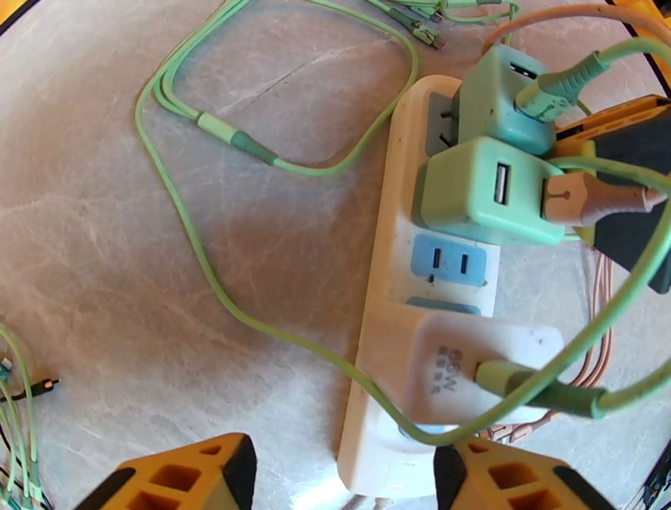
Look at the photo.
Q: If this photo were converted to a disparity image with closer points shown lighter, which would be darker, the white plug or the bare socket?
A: The bare socket.
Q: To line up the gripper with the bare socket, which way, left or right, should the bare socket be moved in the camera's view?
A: Left.
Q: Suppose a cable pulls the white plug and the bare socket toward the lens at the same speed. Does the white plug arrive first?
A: Yes.
